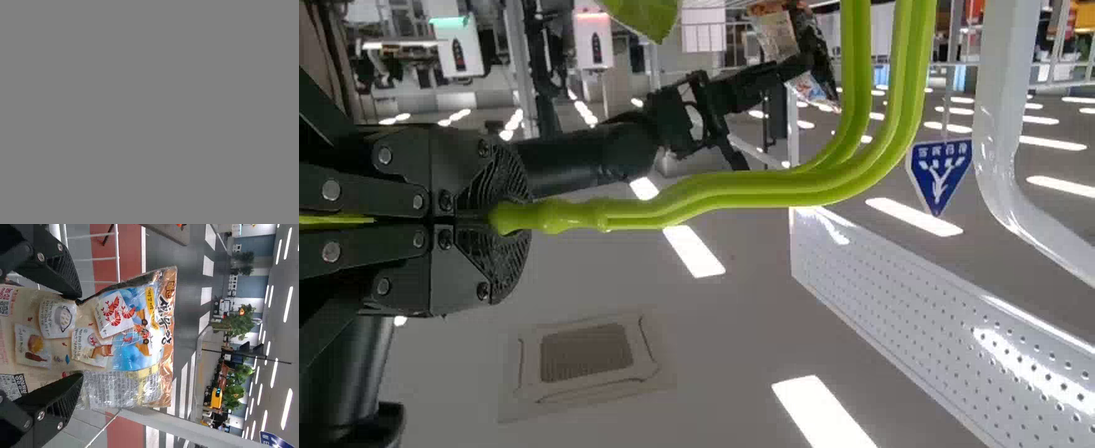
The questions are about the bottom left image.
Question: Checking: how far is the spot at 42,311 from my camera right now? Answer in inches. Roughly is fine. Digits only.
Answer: 6

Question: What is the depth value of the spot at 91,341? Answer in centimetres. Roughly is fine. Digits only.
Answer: 16

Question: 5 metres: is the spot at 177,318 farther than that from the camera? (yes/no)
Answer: no

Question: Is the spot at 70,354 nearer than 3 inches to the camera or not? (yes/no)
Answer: no

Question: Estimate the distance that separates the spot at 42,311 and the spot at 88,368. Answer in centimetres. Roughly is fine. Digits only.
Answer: 6

